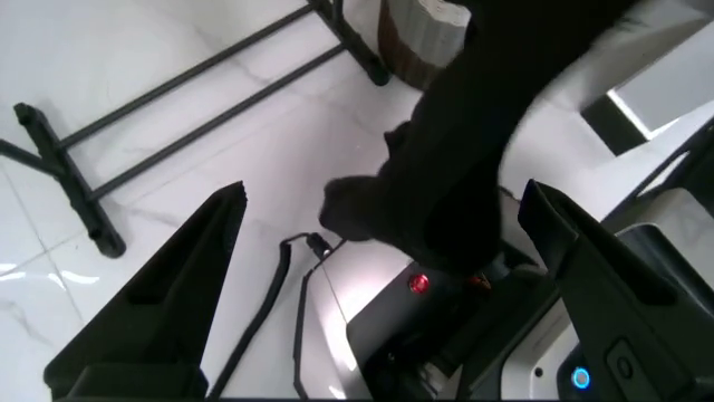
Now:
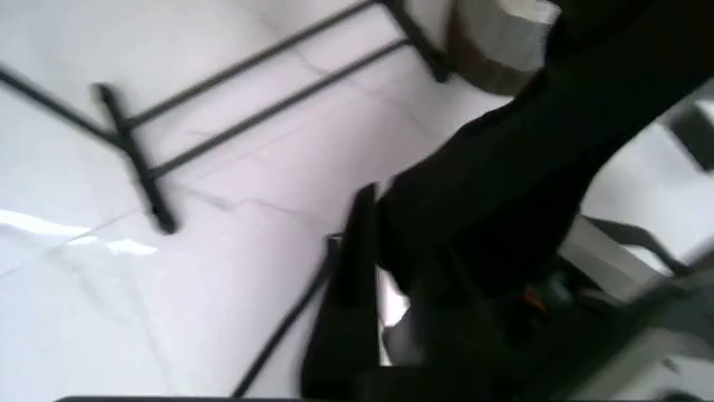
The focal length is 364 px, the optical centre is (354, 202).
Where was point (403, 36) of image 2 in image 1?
[339, 42]
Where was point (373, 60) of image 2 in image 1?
[313, 68]
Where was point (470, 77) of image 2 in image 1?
[408, 79]
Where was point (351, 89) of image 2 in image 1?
[295, 97]
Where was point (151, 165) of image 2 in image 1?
[90, 187]
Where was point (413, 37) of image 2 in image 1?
[347, 43]
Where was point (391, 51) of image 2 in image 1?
[329, 58]
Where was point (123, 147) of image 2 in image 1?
[54, 171]
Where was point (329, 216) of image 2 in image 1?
[281, 223]
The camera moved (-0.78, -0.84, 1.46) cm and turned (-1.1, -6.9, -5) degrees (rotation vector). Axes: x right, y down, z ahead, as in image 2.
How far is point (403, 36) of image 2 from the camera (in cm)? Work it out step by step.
Same point in image 1: (339, 42)
Lens distortion: small
With the camera's turn undone = (339, 42) rotated by (1.1, 6.9, 5) degrees = (397, 34)
Disparity in x = 397 - 403 = -6 px, too small to triangulate
Depth by eye ≈ 88.6 cm
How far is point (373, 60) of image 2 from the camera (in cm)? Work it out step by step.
Same point in image 1: (313, 68)
Lens distortion: small
With the camera's turn undone = (313, 68) rotated by (1.1, 6.9, 5) degrees = (369, 59)
Disparity in x = 369 - 373 = -4 px, too small to triangulate
Depth by eye ≈ 87.2 cm
